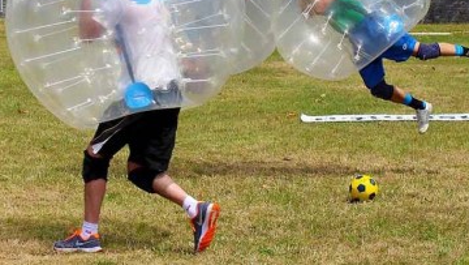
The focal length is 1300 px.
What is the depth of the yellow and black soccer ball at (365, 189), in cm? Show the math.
Opposite edges: (348, 188), (379, 188)
Actual span ≈ 21.6 cm
Apparent span = 379 - 348 = 31 px
Depth = focal length · actual span / apparent span = 1300 · 21.6 / 31 = 905.8 cm
